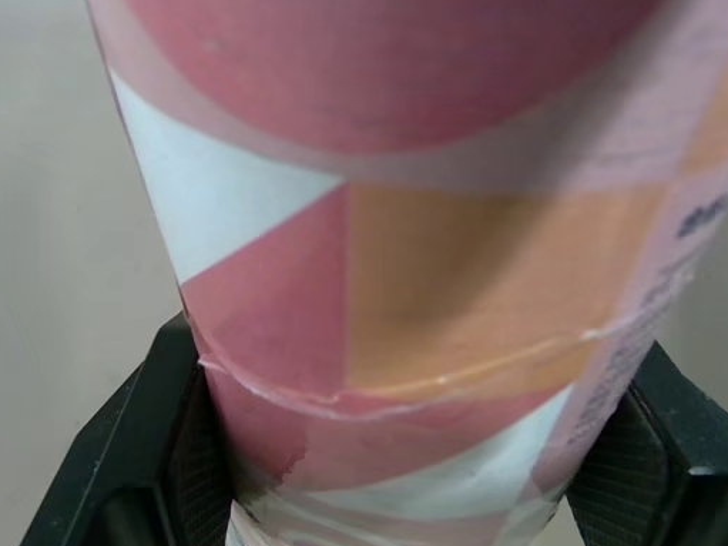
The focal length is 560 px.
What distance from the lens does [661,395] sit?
6.4cm

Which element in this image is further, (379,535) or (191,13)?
(379,535)

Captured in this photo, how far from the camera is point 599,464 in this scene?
7.0 centimetres

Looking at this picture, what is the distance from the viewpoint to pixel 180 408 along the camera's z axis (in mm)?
62

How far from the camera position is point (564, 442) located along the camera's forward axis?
0.06 m

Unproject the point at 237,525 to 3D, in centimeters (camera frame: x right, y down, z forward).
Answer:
(-2.0, 4.0, 8.8)

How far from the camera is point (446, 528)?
6.5 cm

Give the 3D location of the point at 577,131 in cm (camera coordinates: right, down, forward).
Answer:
(1.6, -1.1, 4.2)

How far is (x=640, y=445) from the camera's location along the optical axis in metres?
0.06

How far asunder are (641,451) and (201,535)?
5.1cm

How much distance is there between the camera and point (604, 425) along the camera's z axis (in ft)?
0.22

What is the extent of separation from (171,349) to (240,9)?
0.142 ft

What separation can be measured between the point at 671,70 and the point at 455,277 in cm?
2.3

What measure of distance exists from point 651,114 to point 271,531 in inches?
2.63

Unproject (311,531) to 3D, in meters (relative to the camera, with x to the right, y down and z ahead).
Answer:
(-0.007, 0.032, 0.069)

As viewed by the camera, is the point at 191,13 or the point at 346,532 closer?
the point at 191,13

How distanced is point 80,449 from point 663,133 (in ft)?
0.21

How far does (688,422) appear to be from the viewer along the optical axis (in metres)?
0.06

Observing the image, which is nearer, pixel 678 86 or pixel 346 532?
pixel 678 86

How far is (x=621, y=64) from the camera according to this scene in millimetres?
40
